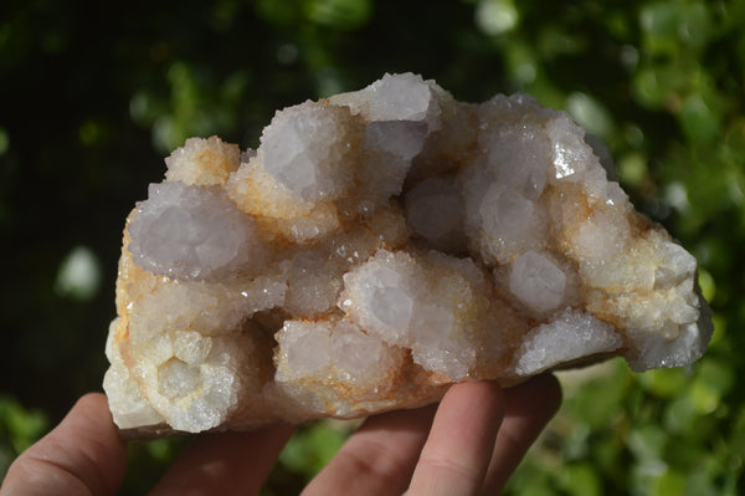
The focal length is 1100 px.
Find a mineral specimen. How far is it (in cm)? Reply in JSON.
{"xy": [383, 262], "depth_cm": 23.3}
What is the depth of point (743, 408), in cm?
31.6
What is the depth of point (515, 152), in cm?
24.4
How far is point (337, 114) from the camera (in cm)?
22.6
